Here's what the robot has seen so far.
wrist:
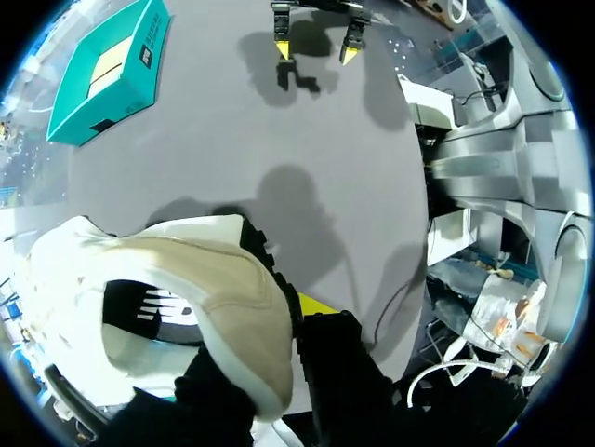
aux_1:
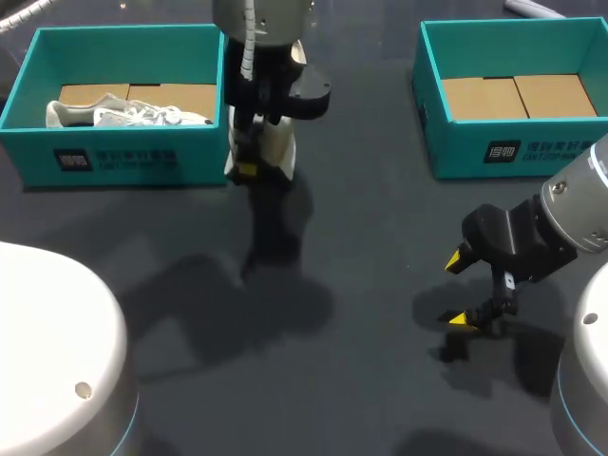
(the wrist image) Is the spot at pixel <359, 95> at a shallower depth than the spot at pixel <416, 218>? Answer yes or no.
yes
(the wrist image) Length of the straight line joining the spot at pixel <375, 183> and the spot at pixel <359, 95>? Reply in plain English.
About 210 mm apart.
